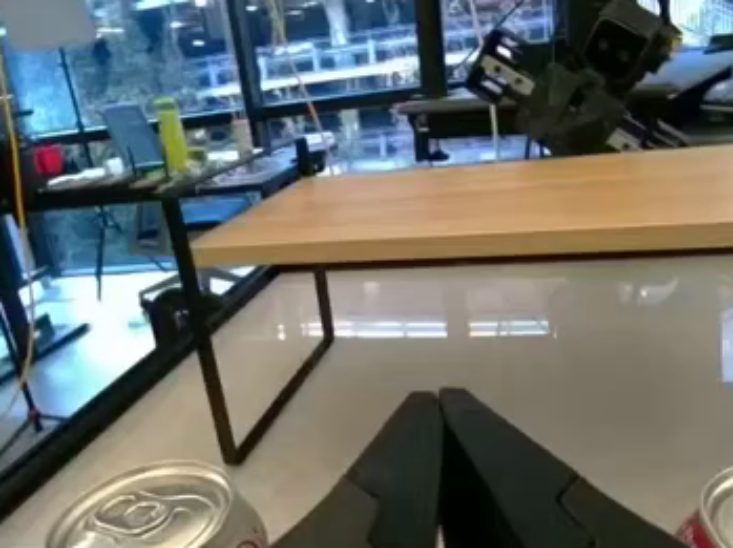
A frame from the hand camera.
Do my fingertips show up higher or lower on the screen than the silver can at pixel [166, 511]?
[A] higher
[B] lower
A
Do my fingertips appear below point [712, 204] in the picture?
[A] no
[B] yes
B
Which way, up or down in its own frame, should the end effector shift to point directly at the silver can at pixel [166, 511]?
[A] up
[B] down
B
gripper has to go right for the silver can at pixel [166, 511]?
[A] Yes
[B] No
B
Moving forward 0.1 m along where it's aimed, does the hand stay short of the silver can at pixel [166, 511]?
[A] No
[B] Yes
A
